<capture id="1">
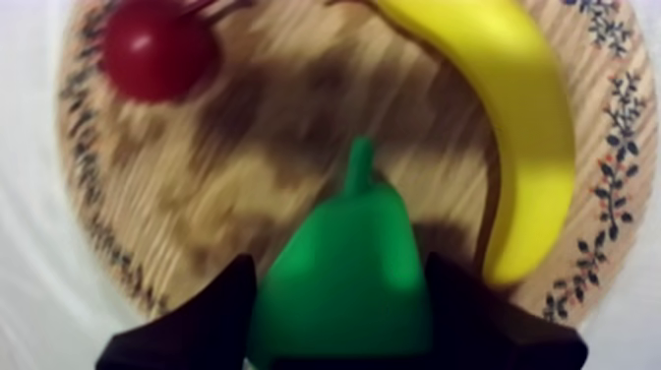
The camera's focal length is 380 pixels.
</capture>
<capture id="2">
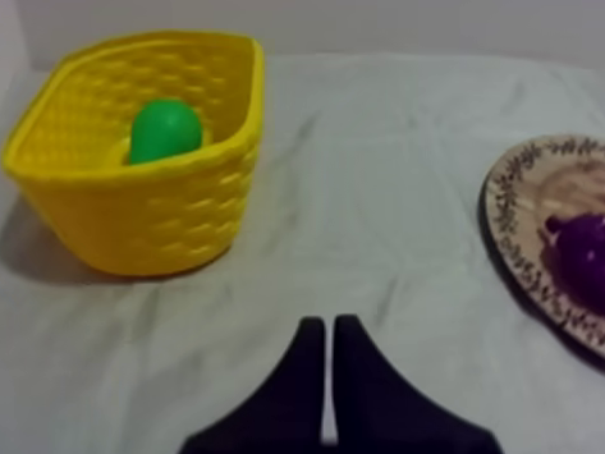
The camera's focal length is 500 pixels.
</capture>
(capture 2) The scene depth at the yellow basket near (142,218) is 31.9cm.
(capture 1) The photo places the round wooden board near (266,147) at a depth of 18.0cm.
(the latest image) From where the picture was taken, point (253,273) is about 38.1cm away.
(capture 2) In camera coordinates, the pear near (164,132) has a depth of 38.4cm.
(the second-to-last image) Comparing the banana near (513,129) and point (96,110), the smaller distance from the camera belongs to the banana near (513,129).
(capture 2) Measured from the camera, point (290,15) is 64.0cm away.
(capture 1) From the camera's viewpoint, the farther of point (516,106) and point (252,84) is point (252,84).
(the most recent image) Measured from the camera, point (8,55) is 57.3cm away.
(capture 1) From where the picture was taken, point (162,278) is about 21.5cm away.
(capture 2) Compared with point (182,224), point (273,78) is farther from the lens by 28.8cm.
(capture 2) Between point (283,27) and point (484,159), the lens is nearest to point (484,159).
